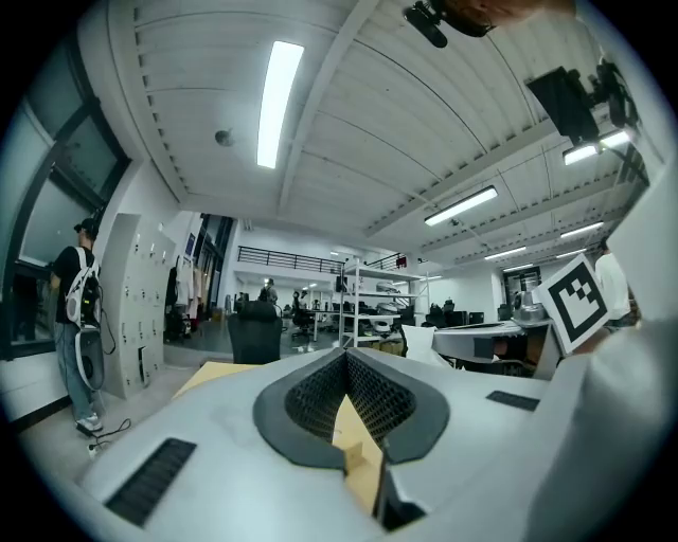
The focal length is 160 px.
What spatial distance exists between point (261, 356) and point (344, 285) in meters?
2.013

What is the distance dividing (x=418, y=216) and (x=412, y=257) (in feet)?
4.836

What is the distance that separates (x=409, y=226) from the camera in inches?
125.80

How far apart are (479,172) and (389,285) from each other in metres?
2.392

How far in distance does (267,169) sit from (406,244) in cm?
346.9

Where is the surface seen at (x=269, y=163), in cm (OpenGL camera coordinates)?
(-73.8, 106.2, -134.7)

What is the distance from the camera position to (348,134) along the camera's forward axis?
139.0 centimetres

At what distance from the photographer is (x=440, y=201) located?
7.547ft

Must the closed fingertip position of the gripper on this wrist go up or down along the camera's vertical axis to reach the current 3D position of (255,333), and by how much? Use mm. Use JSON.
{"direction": "down", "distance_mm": 499}

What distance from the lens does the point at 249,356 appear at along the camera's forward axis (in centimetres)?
114.2

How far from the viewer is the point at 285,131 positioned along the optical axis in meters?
1.319

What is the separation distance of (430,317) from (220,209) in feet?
14.647

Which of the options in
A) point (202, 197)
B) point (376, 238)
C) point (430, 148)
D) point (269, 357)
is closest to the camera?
point (269, 357)

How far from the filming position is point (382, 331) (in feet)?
8.882

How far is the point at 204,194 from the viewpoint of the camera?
212.6 centimetres

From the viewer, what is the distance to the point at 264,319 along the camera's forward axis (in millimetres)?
1319

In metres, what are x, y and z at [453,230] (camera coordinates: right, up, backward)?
(2.491, 0.905, -3.187)

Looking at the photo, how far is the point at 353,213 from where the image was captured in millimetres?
2879

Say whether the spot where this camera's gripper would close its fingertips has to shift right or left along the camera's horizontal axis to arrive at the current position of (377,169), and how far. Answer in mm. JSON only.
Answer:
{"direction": "right", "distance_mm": 424}

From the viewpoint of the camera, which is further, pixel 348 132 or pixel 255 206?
pixel 255 206

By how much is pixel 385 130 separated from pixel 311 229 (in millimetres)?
2158

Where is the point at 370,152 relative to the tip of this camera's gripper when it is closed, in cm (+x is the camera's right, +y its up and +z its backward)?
(29.4, 140.3, -149.1)

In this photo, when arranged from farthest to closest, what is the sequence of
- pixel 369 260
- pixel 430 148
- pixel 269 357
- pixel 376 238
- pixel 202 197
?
pixel 369 260
pixel 376 238
pixel 202 197
pixel 430 148
pixel 269 357

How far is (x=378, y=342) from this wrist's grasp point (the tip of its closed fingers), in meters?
2.952

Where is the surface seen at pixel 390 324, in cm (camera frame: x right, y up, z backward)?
(92.2, -108.5, -304.3)

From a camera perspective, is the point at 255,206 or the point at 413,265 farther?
the point at 413,265

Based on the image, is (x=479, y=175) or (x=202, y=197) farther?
(x=202, y=197)
